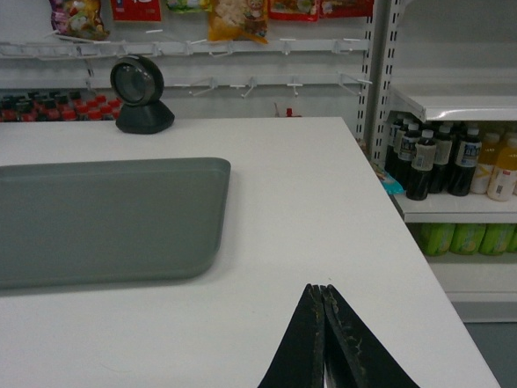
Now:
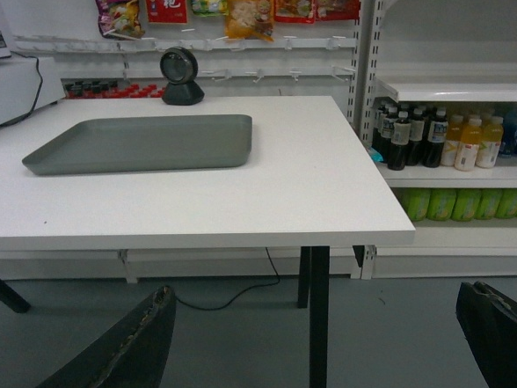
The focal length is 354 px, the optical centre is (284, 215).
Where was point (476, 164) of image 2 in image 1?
[514, 193]
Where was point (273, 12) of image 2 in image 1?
[267, 8]
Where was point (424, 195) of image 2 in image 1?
[448, 227]
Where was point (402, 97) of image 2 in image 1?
[429, 115]
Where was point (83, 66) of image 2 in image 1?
[38, 74]
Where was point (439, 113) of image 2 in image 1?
[470, 131]
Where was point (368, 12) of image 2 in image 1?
[383, 7]
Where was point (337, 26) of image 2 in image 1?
[345, 25]
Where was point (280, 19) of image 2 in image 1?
[275, 16]
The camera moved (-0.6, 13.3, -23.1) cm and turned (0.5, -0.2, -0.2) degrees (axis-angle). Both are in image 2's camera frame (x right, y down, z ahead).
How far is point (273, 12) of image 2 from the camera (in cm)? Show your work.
In image 1: (267, 8)
Lens distortion: small
Without the rotation = (267, 8) rotated by (-0.5, 0.2, 0.2) degrees = (269, 12)
Parallax in x = 269 - 273 = -4 px, too small to triangulate
Depth by eye ≈ 125.9 cm
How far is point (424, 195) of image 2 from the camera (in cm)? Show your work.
In image 1: (448, 227)
Lens distortion: small
Without the rotation = (448, 227) rotated by (-0.5, 0.2, 0.2) degrees = (450, 231)
Parallax in y = 231 - 195 = 36 px
Pixels from centre = 231 - 215 = 16 px
Depth = (focal length * move down - pixels from centre * move ahead) / parallax = (354 * 13.3 - 16 * (-23.1)) / 36 = (4708.2 - (-369.6)) / 36 = 5077.8 / 36 = 141.1 cm
